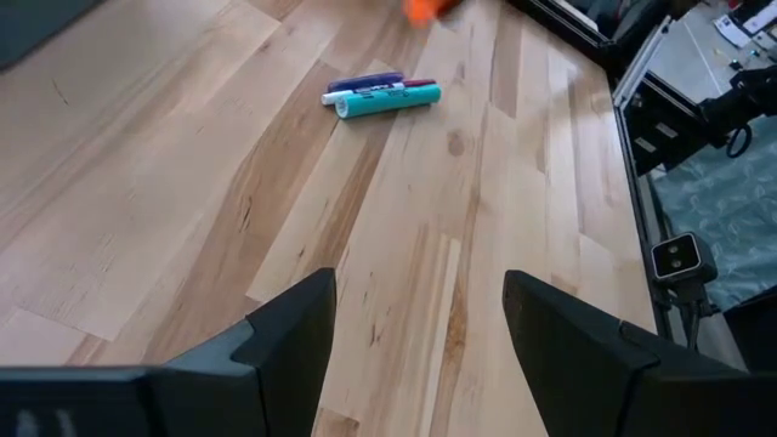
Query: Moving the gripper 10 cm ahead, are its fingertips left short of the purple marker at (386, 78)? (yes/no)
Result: Yes
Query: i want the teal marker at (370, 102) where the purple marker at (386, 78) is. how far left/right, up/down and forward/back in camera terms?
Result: 1.3 cm right, 3.3 cm up, 3.3 cm forward
